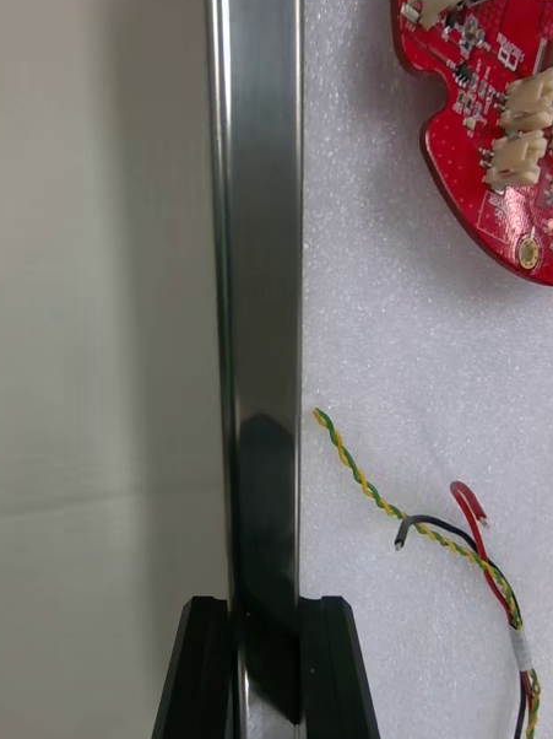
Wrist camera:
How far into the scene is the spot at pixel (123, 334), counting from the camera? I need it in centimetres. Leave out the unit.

12.8

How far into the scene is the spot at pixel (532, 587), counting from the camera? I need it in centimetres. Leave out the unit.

20.2

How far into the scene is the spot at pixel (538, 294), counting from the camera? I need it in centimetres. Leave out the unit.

16.6

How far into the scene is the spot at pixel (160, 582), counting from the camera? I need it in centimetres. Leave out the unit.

15.2

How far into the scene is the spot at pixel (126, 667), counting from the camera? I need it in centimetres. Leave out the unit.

15.8

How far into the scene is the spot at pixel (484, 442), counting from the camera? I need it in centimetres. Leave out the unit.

17.7

